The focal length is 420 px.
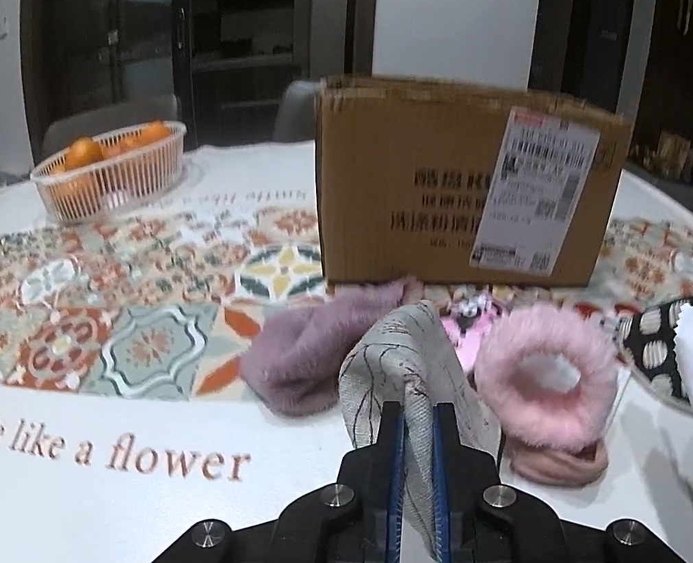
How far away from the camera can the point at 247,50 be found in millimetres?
3277

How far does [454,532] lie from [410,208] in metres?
0.263

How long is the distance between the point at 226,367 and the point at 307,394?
0.071m

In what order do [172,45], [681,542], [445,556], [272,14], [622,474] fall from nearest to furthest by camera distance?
[445,556]
[681,542]
[622,474]
[172,45]
[272,14]

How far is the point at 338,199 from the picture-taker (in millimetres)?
303

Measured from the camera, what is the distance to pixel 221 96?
3.234 m

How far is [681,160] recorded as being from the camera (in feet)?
6.139

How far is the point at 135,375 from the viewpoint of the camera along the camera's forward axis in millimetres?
265

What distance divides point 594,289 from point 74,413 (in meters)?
0.435

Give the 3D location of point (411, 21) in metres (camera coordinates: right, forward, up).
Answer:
(0.193, 1.295, 0.939)

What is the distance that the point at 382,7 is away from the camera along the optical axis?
4.171 ft

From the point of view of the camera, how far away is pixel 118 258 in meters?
0.410

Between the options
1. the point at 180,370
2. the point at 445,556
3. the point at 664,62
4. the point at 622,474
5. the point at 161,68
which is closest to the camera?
the point at 445,556

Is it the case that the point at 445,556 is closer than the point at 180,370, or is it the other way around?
the point at 445,556

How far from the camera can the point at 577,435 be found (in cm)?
17.2

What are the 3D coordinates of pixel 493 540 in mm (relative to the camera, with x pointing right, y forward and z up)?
(24, 59, -45)

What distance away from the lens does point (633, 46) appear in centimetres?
199.8

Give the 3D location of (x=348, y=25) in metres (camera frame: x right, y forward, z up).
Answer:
(-0.030, 1.386, 0.967)

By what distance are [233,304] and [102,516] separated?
0.195 metres

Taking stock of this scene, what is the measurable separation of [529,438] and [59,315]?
15.46 inches

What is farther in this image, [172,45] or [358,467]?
[172,45]

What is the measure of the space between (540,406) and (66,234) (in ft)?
1.889

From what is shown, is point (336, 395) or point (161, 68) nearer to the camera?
point (336, 395)
